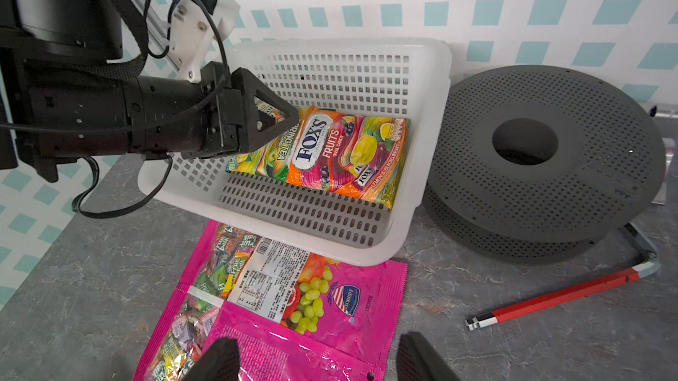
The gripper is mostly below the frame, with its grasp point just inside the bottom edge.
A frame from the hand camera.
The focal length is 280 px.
fingertip-to-white perforated basket at column 361, row 76 displacement (m): right: 0.059, up: 0.053, forward: 0.366
the grey perforated disc at column 571, row 172 left/right of gripper: right
